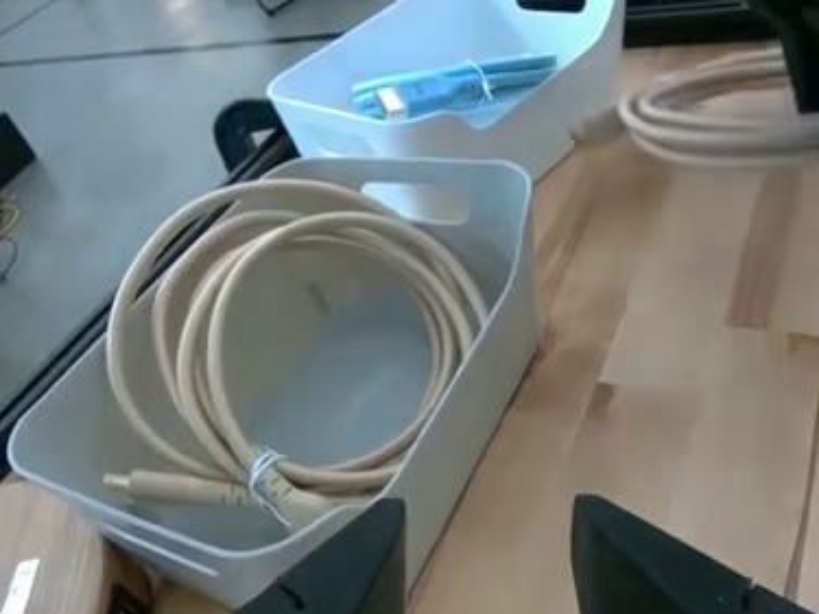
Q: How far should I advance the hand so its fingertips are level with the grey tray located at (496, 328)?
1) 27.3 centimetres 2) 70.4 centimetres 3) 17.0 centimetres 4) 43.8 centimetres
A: 3)
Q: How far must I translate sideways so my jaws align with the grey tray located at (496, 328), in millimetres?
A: 18 millimetres to the right.
